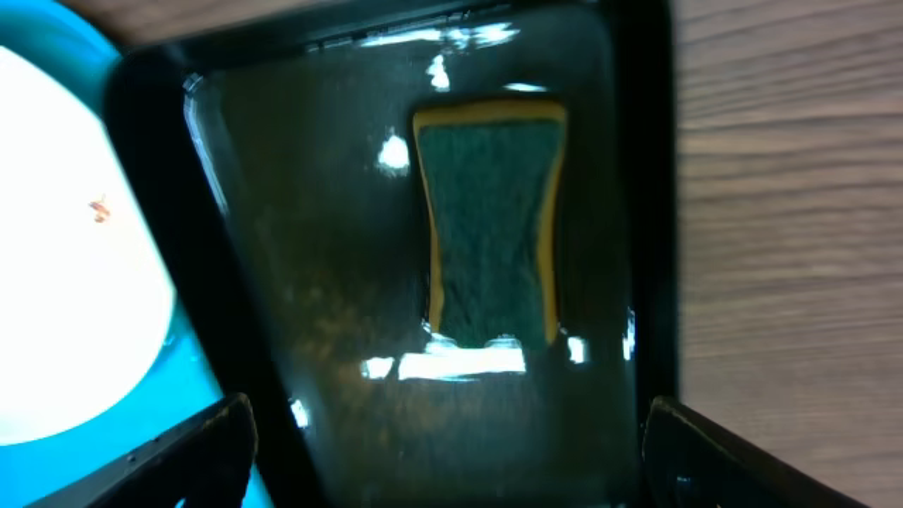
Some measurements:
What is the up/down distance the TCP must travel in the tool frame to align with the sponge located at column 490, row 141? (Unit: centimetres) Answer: 4.1 cm up
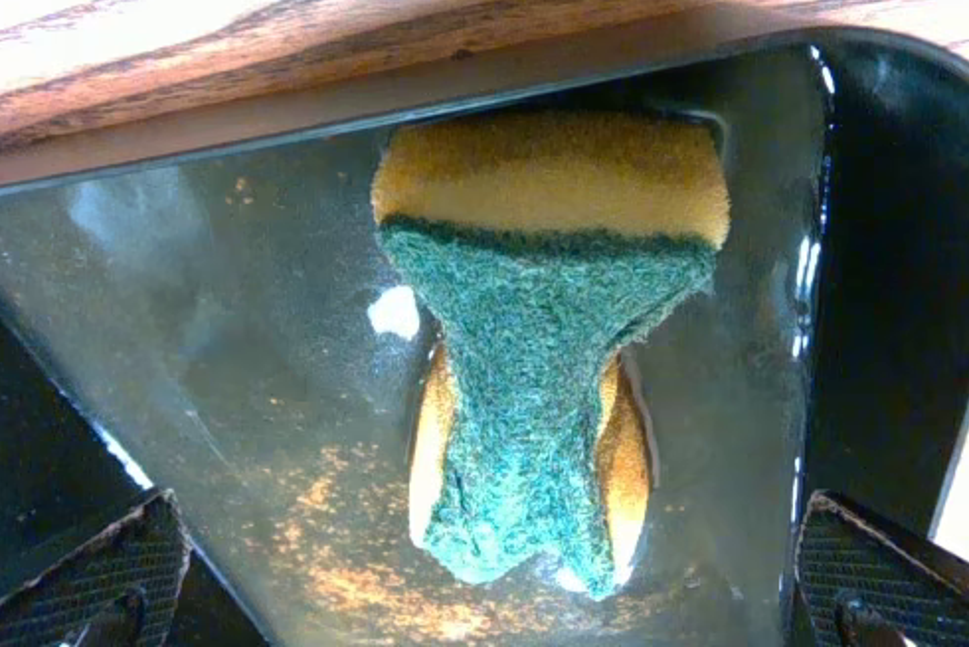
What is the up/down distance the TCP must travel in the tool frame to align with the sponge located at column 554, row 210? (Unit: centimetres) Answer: 4.3 cm up
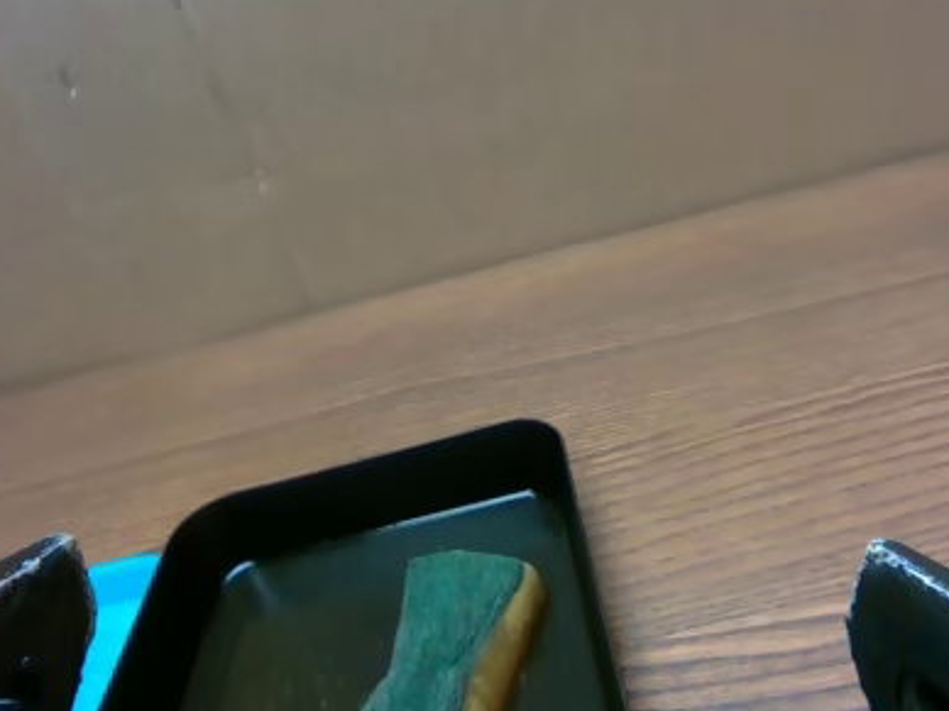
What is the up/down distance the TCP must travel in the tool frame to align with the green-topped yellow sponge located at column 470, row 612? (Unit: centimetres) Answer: 15.7 cm down
